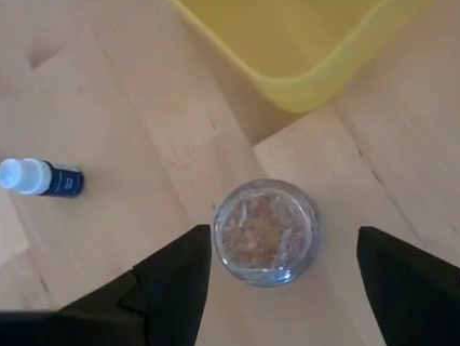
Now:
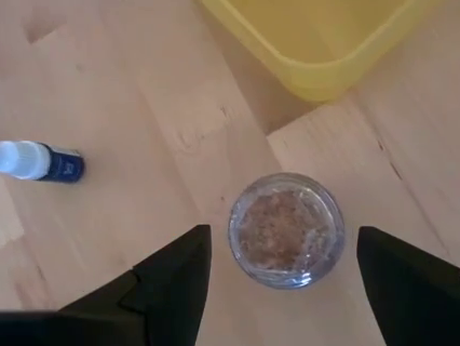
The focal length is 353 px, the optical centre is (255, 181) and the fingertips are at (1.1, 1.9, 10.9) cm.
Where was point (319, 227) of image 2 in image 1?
[294, 227]
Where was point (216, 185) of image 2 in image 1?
[207, 194]
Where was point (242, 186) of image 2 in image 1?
[227, 193]
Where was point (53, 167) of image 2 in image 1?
[54, 182]
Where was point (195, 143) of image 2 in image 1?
[187, 156]
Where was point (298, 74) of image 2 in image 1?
[273, 88]
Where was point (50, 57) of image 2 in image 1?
[51, 81]
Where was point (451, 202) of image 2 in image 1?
[429, 203]
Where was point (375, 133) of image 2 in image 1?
[354, 140]
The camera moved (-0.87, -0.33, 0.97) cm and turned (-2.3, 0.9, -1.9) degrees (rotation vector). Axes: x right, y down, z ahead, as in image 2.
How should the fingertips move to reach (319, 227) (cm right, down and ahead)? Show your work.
Match in image 1: (294, 227)
Lens distortion: small
With the camera's turn undone = (294, 227) rotated by (2.3, -0.9, 1.9) degrees = (287, 214)
Disparity in x = 287 - 319 = -32 px
Pixels from centre = 287 - 255 = 32 px
Depth = (focal length * move right - pixels from centre * move ahead) / disparity = (353 * (-0.87) - 32 * 0.97) / (-32) = (-307.11 - 31.04) / (-32) = -338.15 / (-32) = 10.6 cm
Right of the camera = (x - centre x) * depth / focal length = (319 - 255) * 10.6 / 353 = 1.9 cm
Down from the camera = (y - centre y) * depth / focal length = (227 - 181) * 10.6 / 353 = 1.4 cm
Offset = (right, down, depth) - fingertips = (1.9, 1.4, 10.6) - (1.1, 1.9, 10.9) = (0.8, -0.5, -0.3) cm
Between the fingers? yes
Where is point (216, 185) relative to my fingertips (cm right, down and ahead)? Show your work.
Match in image 1: (207, 194)
Lens distortion: small
With the camera's turn undone = (207, 194) rotated by (2.3, -0.9, 1.9) degrees = (201, 178)
Disparity in x = 201 - 216 = -15 px
Pixels from centre = 201 - 255 = -54 px
Depth = (focal length * move right - pixels from centre * move ahead) / disparity = (353 * (-0.87) - (-54) * 0.97) / (-15) = (-307.11 - (-52.38)) / (-15) = -254.73 / (-15) = 17.0 cm
Right of the camera = (x - centre x) * depth / focal length = (216 - 255) * 17.0 / 353 = -1.9 cm
Down from the camera = (y - centre y) * depth / focal length = (185 - 181) * 17.0 / 353 = 0.2 cm
Offset = (right, down, depth) - fingertips = (-1.9, 0.2, 17.0) - (1.1, 1.9, 10.9) = (-3.0, -1.7, 6.1) cm
Between the fingers? no
